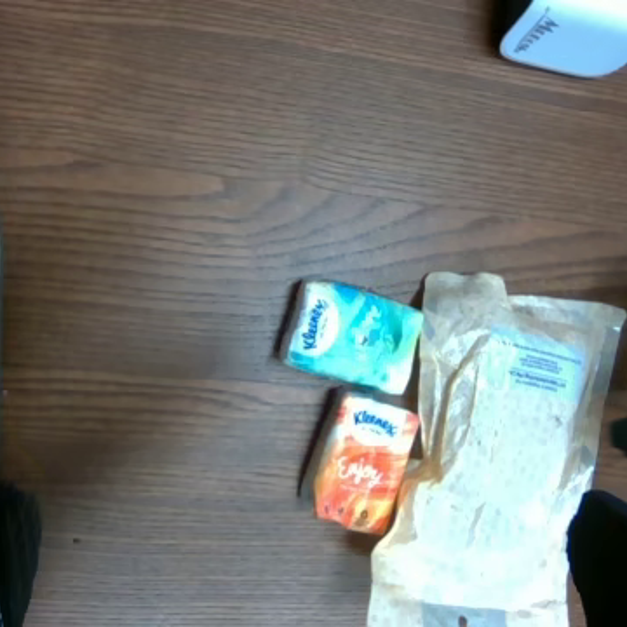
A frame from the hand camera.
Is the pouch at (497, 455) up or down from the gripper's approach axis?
Down.
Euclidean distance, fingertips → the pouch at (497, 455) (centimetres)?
About 27.4 cm.
